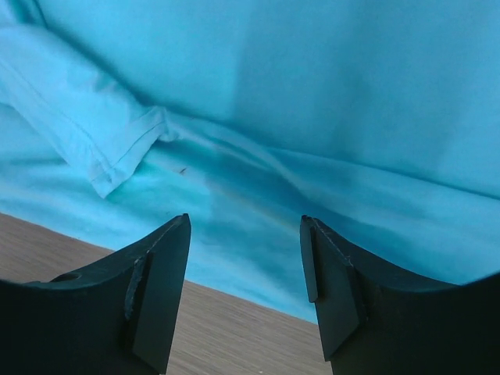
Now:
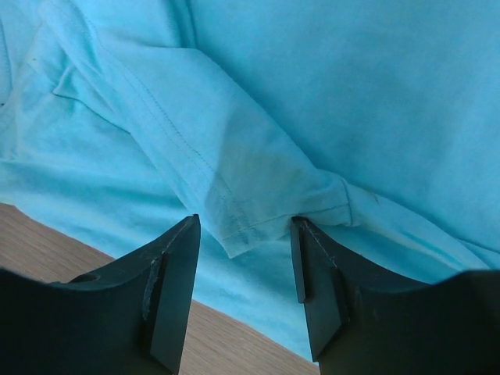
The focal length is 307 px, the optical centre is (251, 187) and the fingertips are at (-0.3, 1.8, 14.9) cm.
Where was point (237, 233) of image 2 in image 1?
[102, 174]
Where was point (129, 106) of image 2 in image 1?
[6, 84]
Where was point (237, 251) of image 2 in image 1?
[106, 189]
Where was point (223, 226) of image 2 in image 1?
[90, 169]
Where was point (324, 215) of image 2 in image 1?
[146, 136]
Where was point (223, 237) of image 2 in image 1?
[91, 178]
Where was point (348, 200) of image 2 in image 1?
[162, 119]
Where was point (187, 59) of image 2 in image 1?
[28, 33]
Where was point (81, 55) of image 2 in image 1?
out of view
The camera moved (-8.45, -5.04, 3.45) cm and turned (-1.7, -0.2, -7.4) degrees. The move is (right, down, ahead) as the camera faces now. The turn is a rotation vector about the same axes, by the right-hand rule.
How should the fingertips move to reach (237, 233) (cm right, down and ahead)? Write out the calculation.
In image 1: (102, 174)
Lens distortion: small
Without the rotation = (102, 174) rotated by (1.7, 0.2, 7.4) degrees = (106, 146)
Disparity in x = 106 - 237 = -131 px
Pixels from centre = 106 - 251 = -145 px
Depth = (focal length · move right - pixels from centre · move ahead) / disparity = (307 · (-8.45) - (-145) · 3.45) / (-131) = (-2594.15 - (-500.25)) / (-131) = -2093.9 / (-131) = 16.0 cm
Right of the camera = (x - centre x) · depth / focal length = (237 - 251) · 16.0 / 307 = -0.7 cm
Down from the camera = (y - centre y) · depth / focal length = (233 - 187) · 16.0 / 307 = 2.4 cm
Offset = (right, down, depth) - fingertips = (-0.7, 2.4, 16.0) - (-0.3, 1.8, 14.9) = (-0.4, 0.6, 1.1) cm
Would the fingertips close on that exact spot? maybe
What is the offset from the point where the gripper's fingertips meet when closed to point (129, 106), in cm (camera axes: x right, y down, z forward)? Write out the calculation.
In image 1: (6, 84)
Lens distortion: small
Without the rotation = (6, 84) rotated by (1.7, 0.2, 7.4) degrees = (21, 43)
Disparity in x = 21 - 129 = -108 px
Pixels from centre = 21 - 251 = -230 px
Depth = (focal length · move right - pixels from centre · move ahead) / disparity = (307 · (-8.45) - (-230) · 3.45) / (-108) = (-2594.15 - (-793.5)) / (-108) = -1800.65 / (-108) = 16.7 cm
Right of the camera = (x - centre x) · depth / focal length = (129 - 251) · 16.7 / 307 = -6.6 cm
Down from the camera = (y - centre y) · depth / focal length = (106 - 187) · 16.7 / 307 = -4.4 cm
Offset = (right, down, depth) - fingertips = (-6.6, -4.4, 16.7) - (-0.3, 1.8, 14.9) = (-6.3, -6.2, 1.8) cm
Would the fingertips close on that exact spot? no
